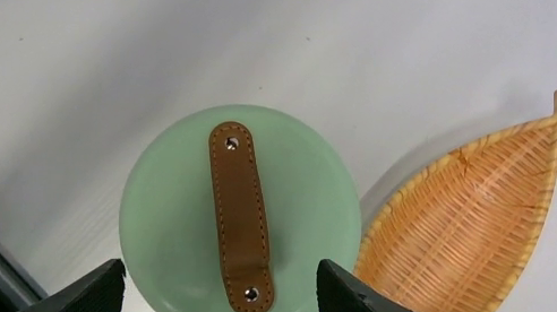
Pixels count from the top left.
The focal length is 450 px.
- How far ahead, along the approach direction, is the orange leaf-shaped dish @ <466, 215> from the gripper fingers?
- Estimated 13.7 cm.
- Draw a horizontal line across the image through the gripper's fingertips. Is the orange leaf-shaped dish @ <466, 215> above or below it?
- The orange leaf-shaped dish @ <466, 215> appears above the gripper's fingertips in the image.
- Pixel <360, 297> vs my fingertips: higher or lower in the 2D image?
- In the 2D image, pixel <360, 297> appears lower than the fingertips.
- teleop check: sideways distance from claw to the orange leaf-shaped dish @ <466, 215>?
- Looks like 19.2 cm right.
